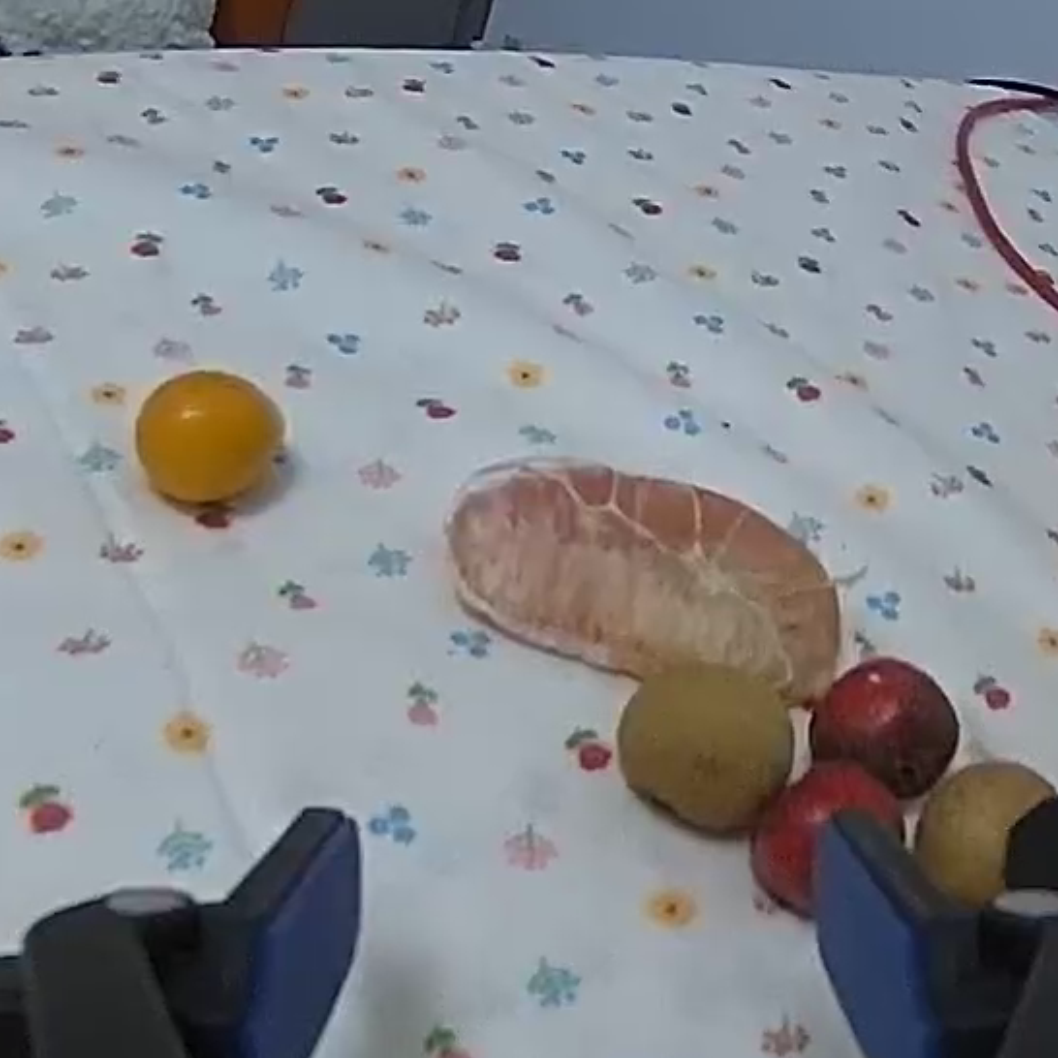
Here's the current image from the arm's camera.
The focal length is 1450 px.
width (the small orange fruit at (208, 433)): 27mm
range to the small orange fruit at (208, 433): 247mm
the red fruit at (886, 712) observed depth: 232mm
